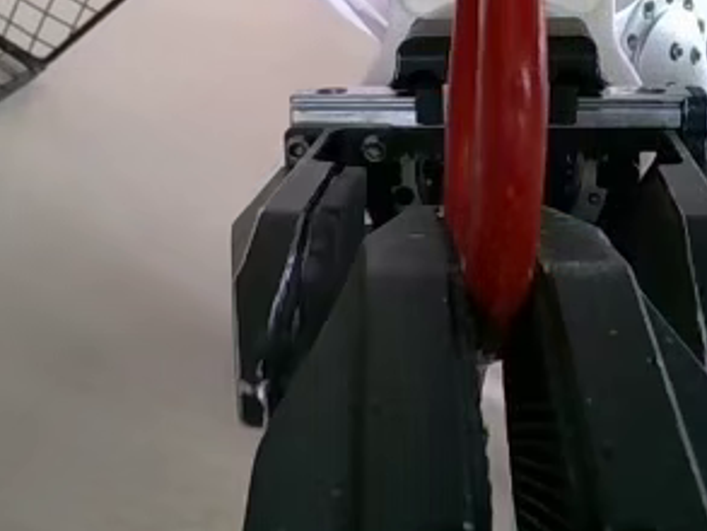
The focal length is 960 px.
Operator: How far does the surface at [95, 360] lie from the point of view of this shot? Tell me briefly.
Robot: The depth of the surface at [95, 360] is 30.4 cm.
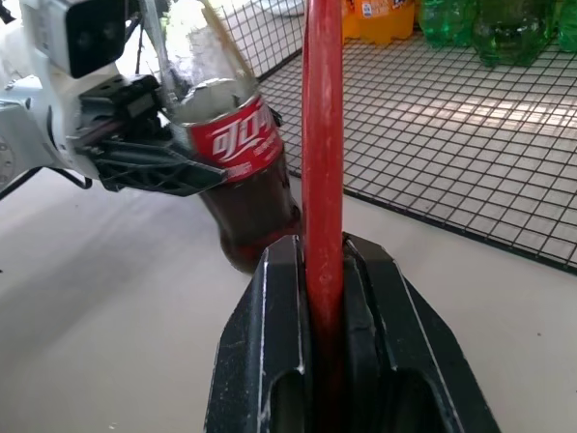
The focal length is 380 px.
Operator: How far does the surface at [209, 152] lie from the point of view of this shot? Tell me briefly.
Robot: The depth of the surface at [209, 152] is 18.5 cm.
